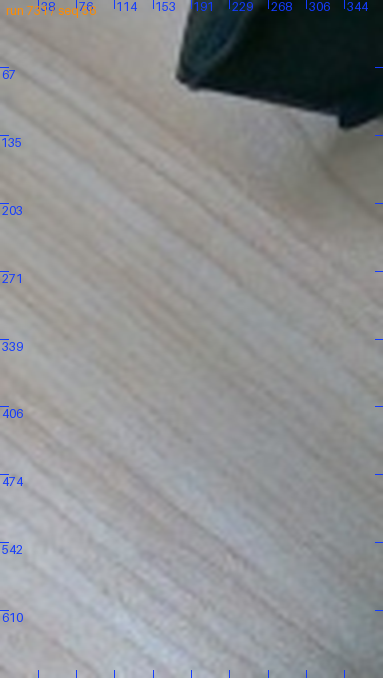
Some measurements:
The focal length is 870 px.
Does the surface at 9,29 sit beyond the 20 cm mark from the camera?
nope

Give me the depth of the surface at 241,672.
approx. 10.1 cm

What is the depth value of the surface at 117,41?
approx. 12.6 cm

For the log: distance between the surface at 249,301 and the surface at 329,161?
approx. 1.9 cm

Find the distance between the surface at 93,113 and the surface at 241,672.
approx. 7.7 cm

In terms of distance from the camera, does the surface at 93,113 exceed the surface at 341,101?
yep

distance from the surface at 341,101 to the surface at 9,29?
approx. 5.7 cm

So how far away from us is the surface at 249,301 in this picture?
approx. 11.0 cm

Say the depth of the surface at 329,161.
approx. 10.8 cm

